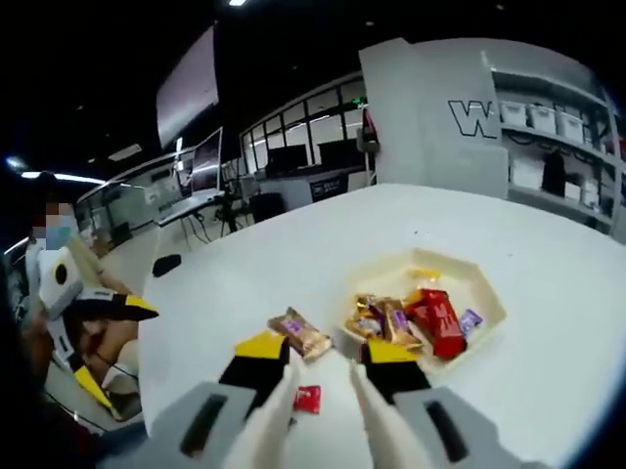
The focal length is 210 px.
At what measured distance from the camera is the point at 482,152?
1574mm

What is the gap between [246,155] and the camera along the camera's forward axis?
5.083 metres

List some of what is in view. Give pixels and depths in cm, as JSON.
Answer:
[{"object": "cream hexagonal tray", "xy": [486, 294], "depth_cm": 19.4}, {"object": "brown packet", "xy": [299, 333], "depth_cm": 21.3}, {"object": "small red packet", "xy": [307, 399], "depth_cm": 14.6}]

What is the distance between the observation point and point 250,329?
24.5 centimetres

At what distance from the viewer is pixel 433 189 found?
884 millimetres

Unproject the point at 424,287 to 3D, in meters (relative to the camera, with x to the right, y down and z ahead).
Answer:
(0.131, 0.057, 0.238)

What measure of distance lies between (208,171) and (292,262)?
1.868 feet

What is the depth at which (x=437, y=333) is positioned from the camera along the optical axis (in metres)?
0.163

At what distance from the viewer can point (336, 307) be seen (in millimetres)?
271

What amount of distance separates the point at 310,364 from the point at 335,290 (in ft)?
0.437

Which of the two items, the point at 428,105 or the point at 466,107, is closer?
the point at 466,107

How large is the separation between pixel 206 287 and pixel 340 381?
30.9 centimetres

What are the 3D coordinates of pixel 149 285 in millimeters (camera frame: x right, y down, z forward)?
(-440, 106, 371)

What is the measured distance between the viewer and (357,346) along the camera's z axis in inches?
8.06

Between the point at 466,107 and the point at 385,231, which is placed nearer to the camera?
the point at 385,231

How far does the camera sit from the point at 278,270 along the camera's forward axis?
384mm

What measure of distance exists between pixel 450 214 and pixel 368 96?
2.404 meters

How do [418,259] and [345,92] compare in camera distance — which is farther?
[345,92]
